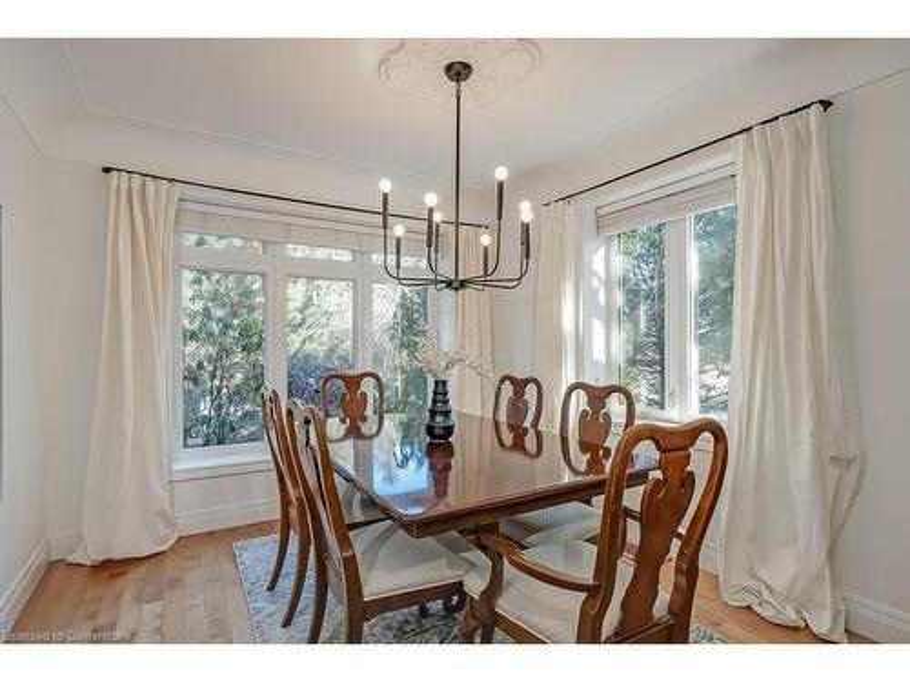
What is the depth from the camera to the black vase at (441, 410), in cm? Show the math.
Edges: (439, 378), (439, 442)
Physical size parallel to the image plane ≈ 29.2 cm
Size in pixels = 442 − 378 = 64 px
Focal length ≈ 480 px
Depth = focal length × physical size / size in pixels = 480 × 29.2 / 64 = 219.0 cm
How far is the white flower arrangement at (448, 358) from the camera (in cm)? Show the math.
Edges: (417, 340), (494, 379)
Physical size parallel to the image plane ≈ 39.4 cm
Size in pixels = √((494 − 417)² + (379 − 340)²) = 86 px
Depth = focal length × physical size / size in pixels = 480 × 39.4 / 86 = 219.9 cm
